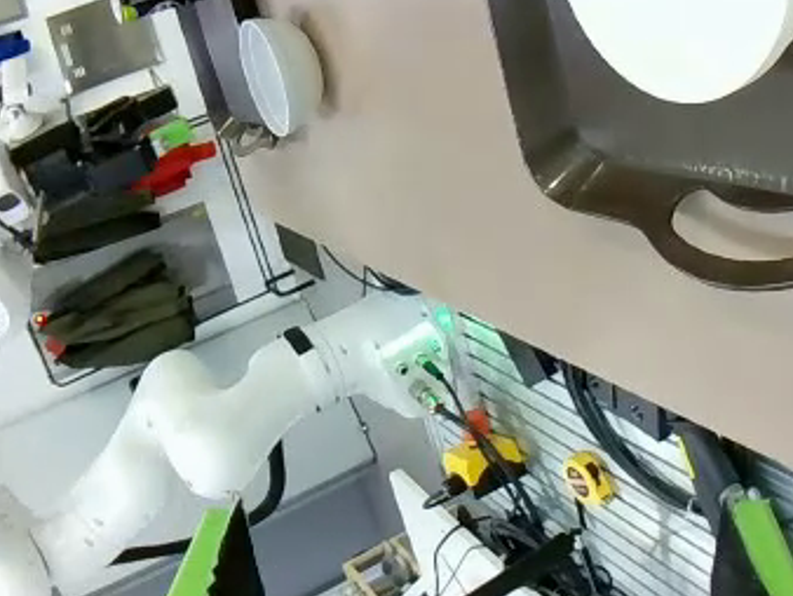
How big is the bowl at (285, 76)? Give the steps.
Physical span ≈ 10.2 cm
Edges: (267, 18), (299, 126)
Apparent span = √((299 - 267)² + (126 - 18)²) = 113 px
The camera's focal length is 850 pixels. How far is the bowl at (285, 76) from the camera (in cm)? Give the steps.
Distance = focal length · physical span / apparent span = 850 · 10.2 / 113 = 76.7 cm
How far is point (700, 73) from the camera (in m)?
0.277
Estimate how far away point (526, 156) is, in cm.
45.3
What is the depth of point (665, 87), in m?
0.294
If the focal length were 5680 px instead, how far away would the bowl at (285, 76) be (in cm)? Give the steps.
Distance = focal length · physical span / apparent span = 5680 · 10.2 / 113 = 512.7 cm
